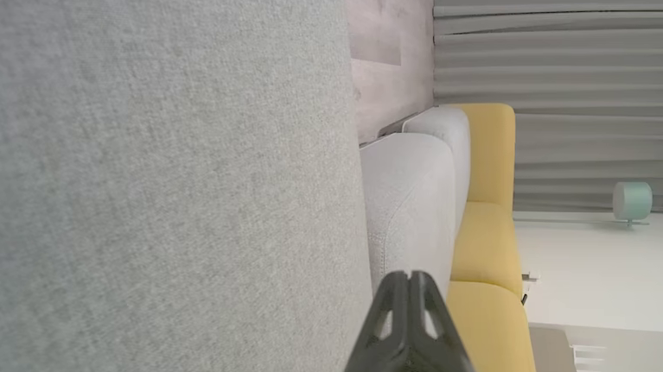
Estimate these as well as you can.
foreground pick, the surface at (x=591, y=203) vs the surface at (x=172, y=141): The surface at (x=172, y=141)
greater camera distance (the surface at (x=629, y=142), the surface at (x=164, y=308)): The surface at (x=629, y=142)
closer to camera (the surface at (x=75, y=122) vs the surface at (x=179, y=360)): The surface at (x=75, y=122)
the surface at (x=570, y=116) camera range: 3.16m
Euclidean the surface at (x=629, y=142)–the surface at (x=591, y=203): 0.55m
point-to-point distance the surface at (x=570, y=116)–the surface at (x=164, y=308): 3.62m
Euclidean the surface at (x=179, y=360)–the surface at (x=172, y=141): 0.08m
